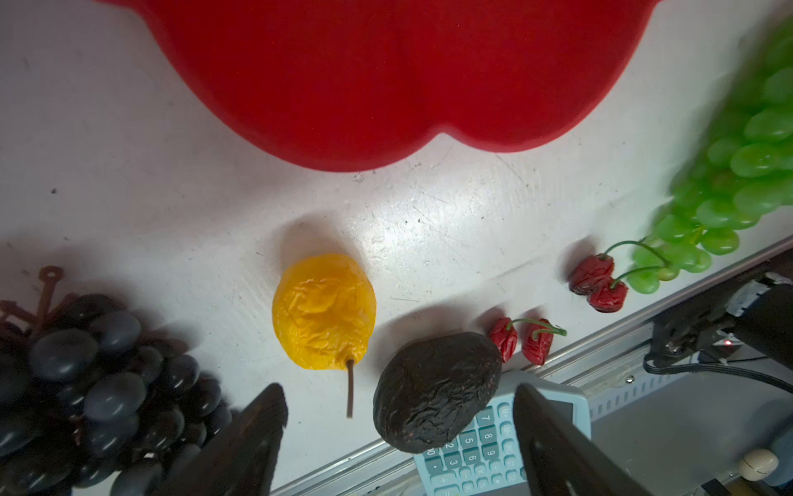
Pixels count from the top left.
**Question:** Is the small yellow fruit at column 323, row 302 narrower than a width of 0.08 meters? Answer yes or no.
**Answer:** Yes

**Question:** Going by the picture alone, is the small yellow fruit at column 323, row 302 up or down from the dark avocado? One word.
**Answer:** Up

